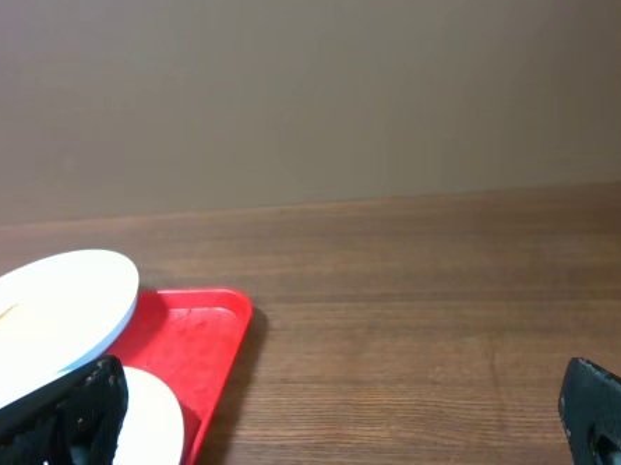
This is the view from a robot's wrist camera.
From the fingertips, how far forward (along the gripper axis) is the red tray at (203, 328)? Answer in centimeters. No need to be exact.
25
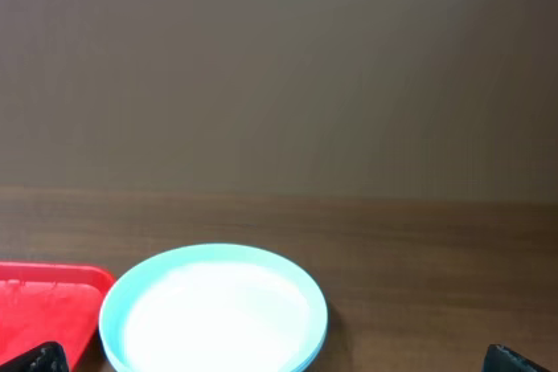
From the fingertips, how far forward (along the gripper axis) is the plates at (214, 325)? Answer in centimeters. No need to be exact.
21
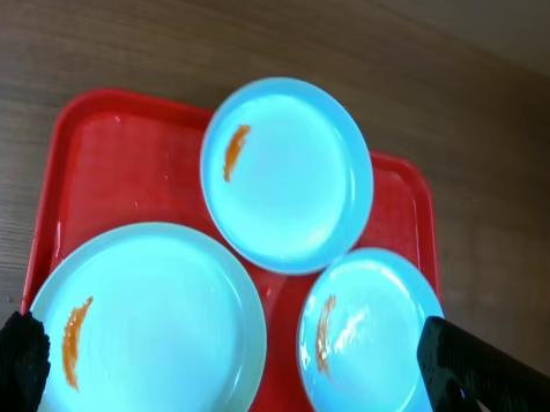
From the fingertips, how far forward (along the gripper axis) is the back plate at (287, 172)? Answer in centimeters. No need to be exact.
28
